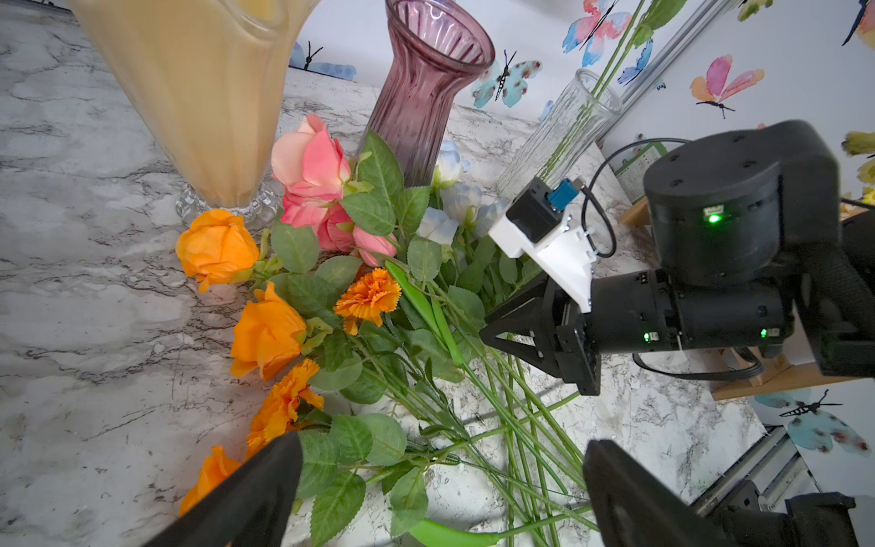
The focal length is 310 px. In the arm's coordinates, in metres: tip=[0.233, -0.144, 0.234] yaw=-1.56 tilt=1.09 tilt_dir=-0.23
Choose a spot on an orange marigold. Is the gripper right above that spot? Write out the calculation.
Orange marigold: pixel (372, 297)
Spot straight below the gripper: (343, 473)
Offset right in the image: about -0.004 m
Offset up in the image: about 0.121 m
Image right, in the arm's axes = (cos(yaw), sin(yaw)) = (cos(-1.56), sin(-1.56)) = (0.011, -1.000)
Image up, in the arm's axes = (-sin(yaw), cos(yaw)) = (1.000, 0.011)
Move = offset right * image right + offset up * image up = -0.004 * (0.011, -1.000) + 0.121 * (1.000, 0.011) = (0.121, 0.005) m
Target = tip + move = (0.233, -0.144) + (0.121, 0.005) = (0.354, -0.139) m
Length of the move = sqrt(0.121^2 + 0.005^2) = 0.121 m
Lined up (within 0.02 m)? 0.121 >= 0.02, so no
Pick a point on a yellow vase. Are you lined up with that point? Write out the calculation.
Yellow vase: pixel (196, 58)
Spot straight below the gripper: (343, 473)
Offset right in the image: about -0.131 m
Offset up in the image: about 0.173 m
Image right, in the arm's axes = (cos(yaw), sin(yaw)) = (cos(-1.56), sin(-1.56)) = (0.011, -1.000)
Image up, in the arm's axes = (-sin(yaw), cos(yaw)) = (1.000, 0.011)
Move = offset right * image right + offset up * image up = -0.131 * (0.011, -1.000) + 0.173 * (1.000, 0.011) = (0.172, 0.133) m
Target = tip + move = (0.233, -0.144) + (0.172, 0.133) = (0.405, -0.011) m
Length of the move = sqrt(0.172^2 + 0.133^2) = 0.217 m
Lined up (within 0.02 m)? 0.217 >= 0.02, so no
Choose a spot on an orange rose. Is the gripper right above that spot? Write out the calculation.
Orange rose: pixel (217, 249)
Spot straight below the gripper: (343, 473)
Offset right in the image: about -0.131 m
Offset up in the image: about 0.147 m
Image right, in the arm's axes = (cos(yaw), sin(yaw)) = (cos(-1.56), sin(-1.56)) = (0.011, -1.000)
Image up, in the arm's axes = (-sin(yaw), cos(yaw)) = (1.000, 0.011)
Move = offset right * image right + offset up * image up = -0.131 * (0.011, -1.000) + 0.147 * (1.000, 0.011) = (0.146, 0.133) m
Target = tip + move = (0.233, -0.144) + (0.146, 0.133) = (0.379, -0.011) m
Length of the move = sqrt(0.146^2 + 0.133^2) = 0.197 m
Lined up (within 0.02 m)? 0.197 >= 0.02, so no
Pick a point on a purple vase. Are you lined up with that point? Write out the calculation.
Purple vase: pixel (402, 116)
Spot straight below the gripper: (343, 473)
Offset right in the image: about -0.009 m, ignoring height (the point only appears right of the landing spot because of the viewpoint)
Offset up in the image: about 0.268 m
Image right, in the arm's axes = (cos(yaw), sin(yaw)) = (cos(-1.56), sin(-1.56)) = (0.011, -1.000)
Image up, in the arm's axes = (-sin(yaw), cos(yaw)) = (1.000, 0.011)
Move = offset right * image right + offset up * image up = -0.009 * (0.011, -1.000) + 0.268 * (1.000, 0.011) = (0.268, 0.012) m
Target = tip + move = (0.233, -0.144) + (0.268, 0.012) = (0.501, -0.132) m
Length of the move = sqrt(0.268^2 + 0.012^2) = 0.268 m
Lined up (within 0.02 m)? 0.268 >= 0.02, so no
